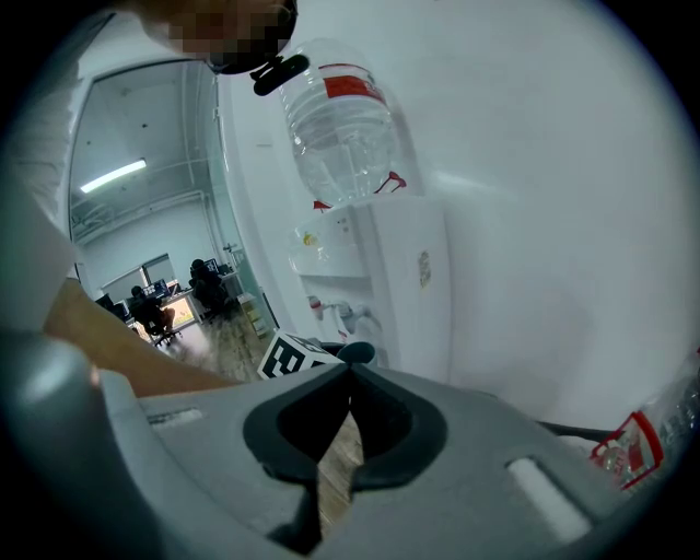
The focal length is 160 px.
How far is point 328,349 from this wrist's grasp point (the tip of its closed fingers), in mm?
242

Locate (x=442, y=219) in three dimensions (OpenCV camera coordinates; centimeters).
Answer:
(22.1, -14.6, 35.6)

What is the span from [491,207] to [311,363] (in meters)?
0.446

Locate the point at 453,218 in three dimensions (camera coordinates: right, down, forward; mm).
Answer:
(248, -148, 348)

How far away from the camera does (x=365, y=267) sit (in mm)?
225

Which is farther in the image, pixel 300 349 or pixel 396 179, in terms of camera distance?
pixel 396 179

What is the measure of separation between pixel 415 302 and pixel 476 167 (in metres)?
0.330

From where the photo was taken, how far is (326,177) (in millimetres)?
300

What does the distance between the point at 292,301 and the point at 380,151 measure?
83.5 cm

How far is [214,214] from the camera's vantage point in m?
2.990

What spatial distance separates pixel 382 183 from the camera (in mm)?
298

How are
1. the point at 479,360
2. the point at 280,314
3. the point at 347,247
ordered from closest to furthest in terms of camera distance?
1. the point at 347,247
2. the point at 479,360
3. the point at 280,314

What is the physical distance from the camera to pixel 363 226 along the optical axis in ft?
0.662

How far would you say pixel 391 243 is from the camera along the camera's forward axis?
0.213 m

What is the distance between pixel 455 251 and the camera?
1.217 ft

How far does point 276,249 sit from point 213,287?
110.55 inches

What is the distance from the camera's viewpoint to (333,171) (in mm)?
283

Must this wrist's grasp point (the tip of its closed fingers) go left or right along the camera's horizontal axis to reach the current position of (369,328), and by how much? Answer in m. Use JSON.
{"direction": "right", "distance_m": 0.045}

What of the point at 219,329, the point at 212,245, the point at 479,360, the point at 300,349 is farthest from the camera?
the point at 212,245

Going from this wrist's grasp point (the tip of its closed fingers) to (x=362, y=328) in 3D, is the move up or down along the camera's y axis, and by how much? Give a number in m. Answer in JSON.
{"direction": "down", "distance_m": 0.054}

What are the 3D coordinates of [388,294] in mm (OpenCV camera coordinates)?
(52, 21, 221)

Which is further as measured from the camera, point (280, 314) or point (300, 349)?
point (280, 314)

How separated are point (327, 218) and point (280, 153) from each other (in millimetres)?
827

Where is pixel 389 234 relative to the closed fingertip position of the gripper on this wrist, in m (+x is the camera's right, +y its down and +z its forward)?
(0.059, -0.112, 0.103)

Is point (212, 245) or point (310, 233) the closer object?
point (310, 233)

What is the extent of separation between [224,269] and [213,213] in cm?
132.0

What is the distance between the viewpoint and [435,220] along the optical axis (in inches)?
12.66
